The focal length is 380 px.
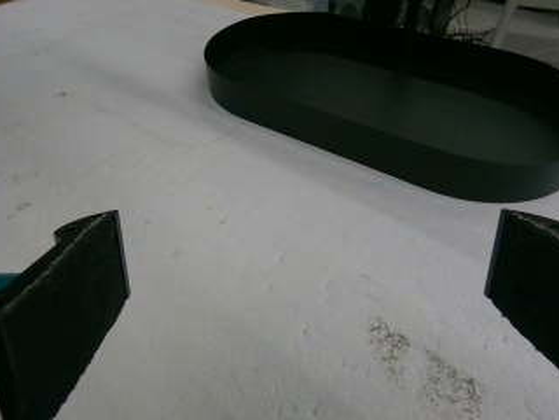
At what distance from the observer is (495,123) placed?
0.943 feet

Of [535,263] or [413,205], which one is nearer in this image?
[535,263]

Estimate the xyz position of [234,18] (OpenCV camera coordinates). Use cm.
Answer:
(-5.5, -23.6, 46.5)

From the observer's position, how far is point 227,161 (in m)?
0.259

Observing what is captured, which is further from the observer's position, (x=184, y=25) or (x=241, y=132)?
(x=184, y=25)

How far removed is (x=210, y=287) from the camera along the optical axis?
0.617 ft

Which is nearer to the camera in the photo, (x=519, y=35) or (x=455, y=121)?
(x=455, y=121)

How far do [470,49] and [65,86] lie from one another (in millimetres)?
355

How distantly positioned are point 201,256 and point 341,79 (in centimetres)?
21.8

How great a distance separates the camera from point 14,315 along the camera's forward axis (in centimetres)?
5.5

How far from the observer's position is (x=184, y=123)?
11.59 inches

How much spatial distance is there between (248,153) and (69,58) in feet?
0.857

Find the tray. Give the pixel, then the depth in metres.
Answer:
[409,105], 0.307 metres

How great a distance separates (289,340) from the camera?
16.9 centimetres

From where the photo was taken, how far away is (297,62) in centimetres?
36.4

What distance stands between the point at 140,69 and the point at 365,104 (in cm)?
21.9

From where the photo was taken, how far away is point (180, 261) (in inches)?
7.85

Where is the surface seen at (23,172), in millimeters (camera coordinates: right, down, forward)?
(-177, -26, 254)
